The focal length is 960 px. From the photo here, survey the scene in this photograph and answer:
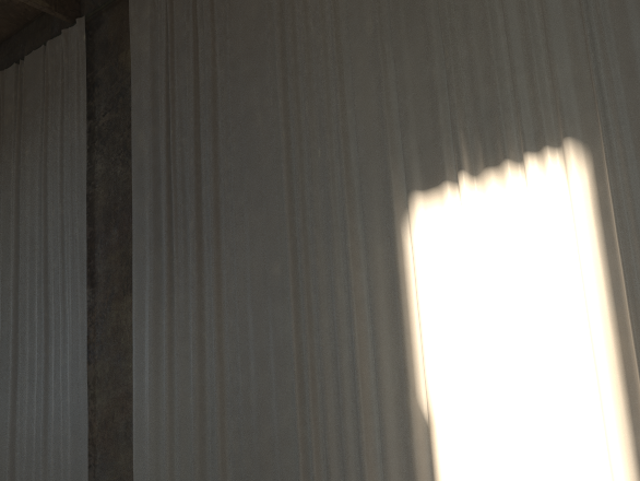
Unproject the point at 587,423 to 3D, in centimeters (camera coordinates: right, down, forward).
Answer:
(211, 145, 752)

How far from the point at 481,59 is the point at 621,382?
3273 millimetres

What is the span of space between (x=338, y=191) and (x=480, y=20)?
7.07ft

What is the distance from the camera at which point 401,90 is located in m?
9.47

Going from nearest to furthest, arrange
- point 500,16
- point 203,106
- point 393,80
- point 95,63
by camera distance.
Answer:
point 500,16
point 393,80
point 203,106
point 95,63

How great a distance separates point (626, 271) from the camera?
24.6ft

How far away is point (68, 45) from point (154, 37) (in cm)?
198

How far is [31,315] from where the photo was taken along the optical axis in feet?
42.7

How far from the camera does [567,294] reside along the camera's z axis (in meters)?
7.86

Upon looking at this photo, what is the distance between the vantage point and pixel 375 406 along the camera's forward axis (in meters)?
9.01

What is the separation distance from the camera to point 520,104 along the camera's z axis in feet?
28.1

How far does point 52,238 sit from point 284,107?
4.29 meters

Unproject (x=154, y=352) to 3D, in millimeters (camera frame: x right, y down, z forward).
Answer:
(-1935, 1312, 11149)

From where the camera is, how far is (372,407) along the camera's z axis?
8997mm

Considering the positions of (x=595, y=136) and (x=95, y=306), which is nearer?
(x=595, y=136)

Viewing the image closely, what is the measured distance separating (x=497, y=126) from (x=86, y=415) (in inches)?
250

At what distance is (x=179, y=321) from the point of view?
10952 millimetres

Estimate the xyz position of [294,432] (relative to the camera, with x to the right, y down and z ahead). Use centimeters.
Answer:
(-26, 193, 955)

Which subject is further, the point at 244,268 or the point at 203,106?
the point at 203,106

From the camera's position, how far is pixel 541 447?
7.71 m

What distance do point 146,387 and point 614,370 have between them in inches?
223

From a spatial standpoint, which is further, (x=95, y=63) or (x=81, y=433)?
(x=95, y=63)

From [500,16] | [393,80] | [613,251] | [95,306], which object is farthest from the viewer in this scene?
[95,306]
